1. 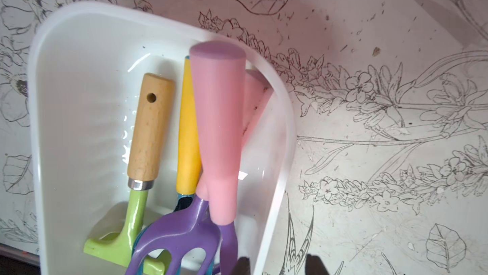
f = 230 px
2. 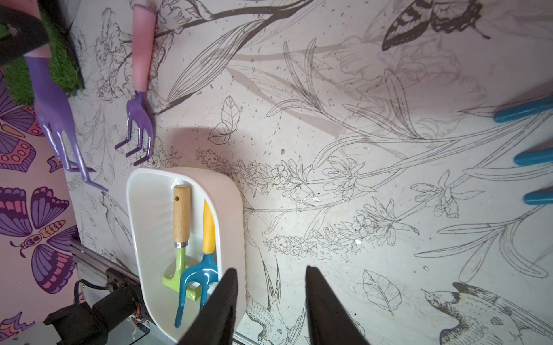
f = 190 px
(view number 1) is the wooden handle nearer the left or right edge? left
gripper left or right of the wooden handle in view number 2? right
